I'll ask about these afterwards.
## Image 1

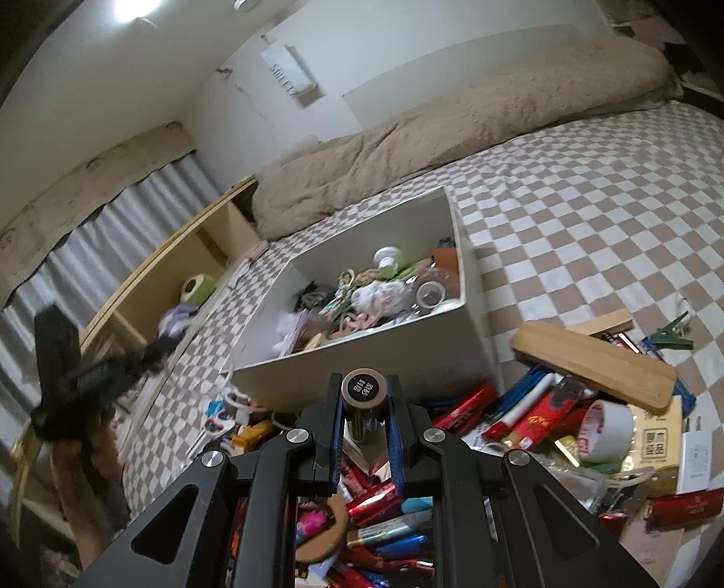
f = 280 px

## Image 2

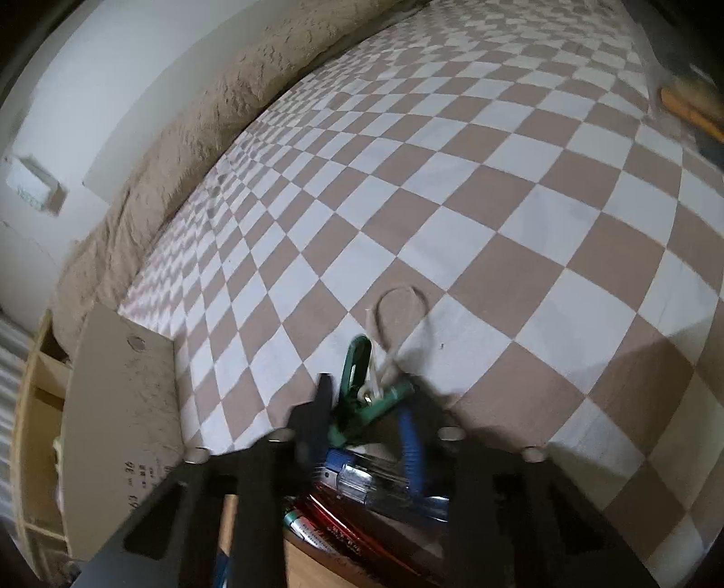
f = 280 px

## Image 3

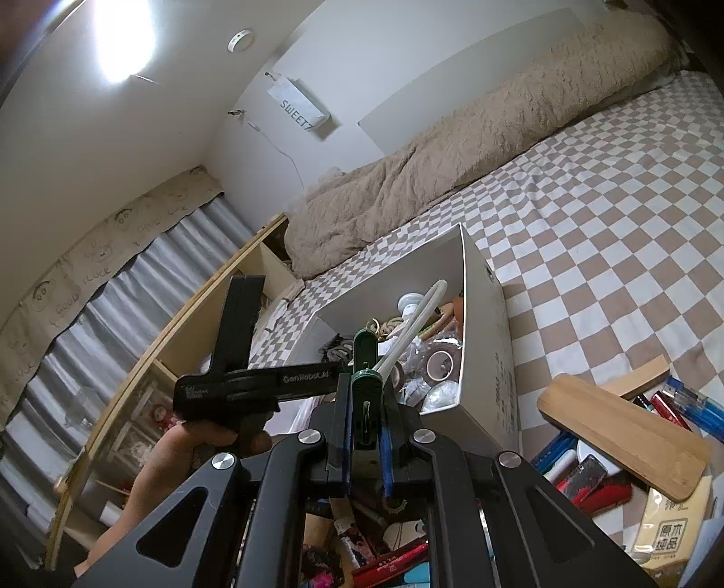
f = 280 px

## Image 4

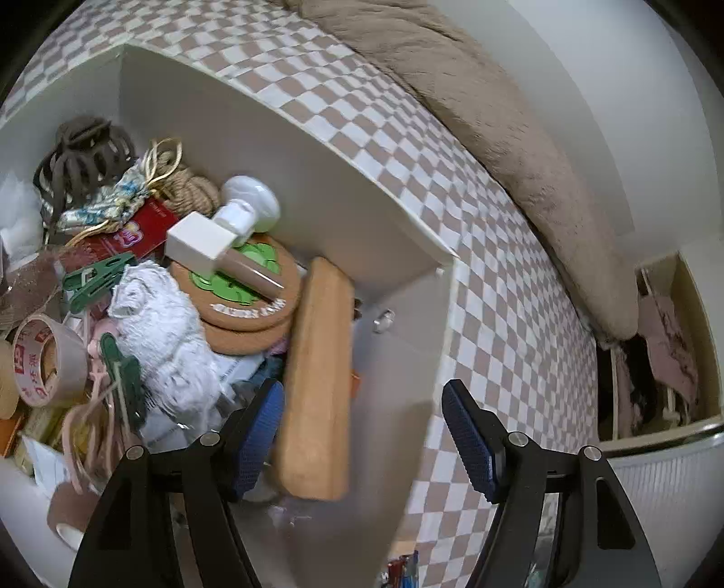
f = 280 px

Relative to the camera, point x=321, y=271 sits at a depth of 0.208 metres.
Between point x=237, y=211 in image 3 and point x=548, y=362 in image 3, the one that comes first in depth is point x=548, y=362 in image 3.
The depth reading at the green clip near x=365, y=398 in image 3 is 0.097 metres.
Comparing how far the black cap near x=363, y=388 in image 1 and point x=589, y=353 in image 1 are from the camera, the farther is point x=589, y=353 in image 1.
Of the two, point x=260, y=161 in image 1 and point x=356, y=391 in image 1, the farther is point x=260, y=161 in image 1.
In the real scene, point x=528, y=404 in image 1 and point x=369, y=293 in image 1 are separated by 0.221 metres, point to point.
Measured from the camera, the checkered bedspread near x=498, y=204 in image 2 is 0.124 metres away.
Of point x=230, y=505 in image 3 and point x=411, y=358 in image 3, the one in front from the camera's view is point x=230, y=505 in image 3.
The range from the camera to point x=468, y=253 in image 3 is 0.272 metres.
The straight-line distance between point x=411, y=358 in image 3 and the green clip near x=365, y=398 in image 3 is 0.208 metres.
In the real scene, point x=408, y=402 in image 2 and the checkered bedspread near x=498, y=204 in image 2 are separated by 0.106 metres, point to point.
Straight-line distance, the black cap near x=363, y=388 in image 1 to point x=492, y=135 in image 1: 0.895 metres.
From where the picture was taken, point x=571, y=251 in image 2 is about 0.094 metres away.
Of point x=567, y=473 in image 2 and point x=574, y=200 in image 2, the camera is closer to point x=567, y=473 in image 2.
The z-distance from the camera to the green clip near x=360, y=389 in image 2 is 0.117 metres.
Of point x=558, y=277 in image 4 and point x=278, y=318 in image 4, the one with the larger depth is point x=558, y=277 in image 4.
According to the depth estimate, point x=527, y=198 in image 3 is 0.458 metres from the camera.
